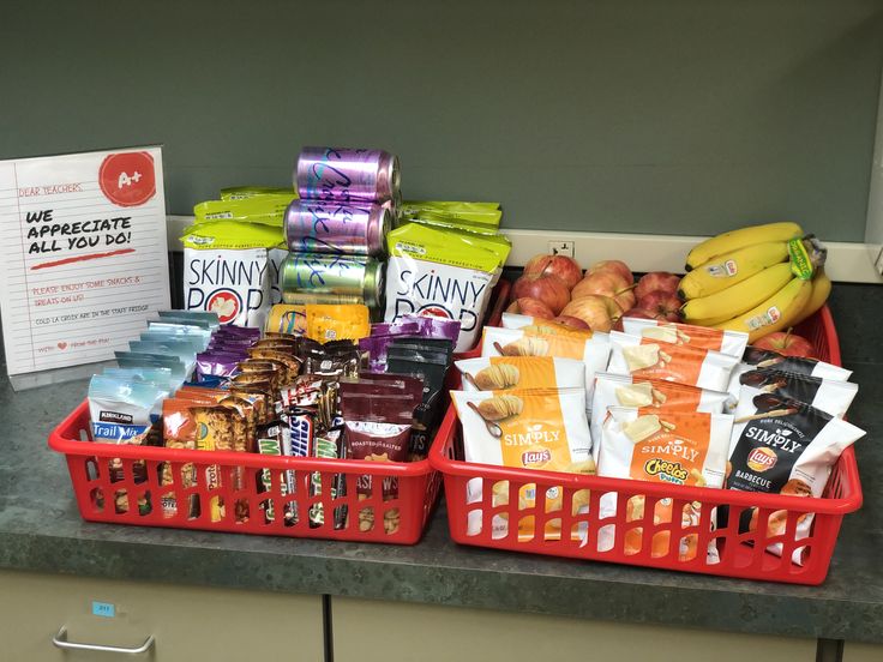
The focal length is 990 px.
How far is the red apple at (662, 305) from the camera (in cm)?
171.1
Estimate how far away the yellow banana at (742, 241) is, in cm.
171.9
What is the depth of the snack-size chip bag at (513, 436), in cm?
128.1
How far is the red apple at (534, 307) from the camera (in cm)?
167.6
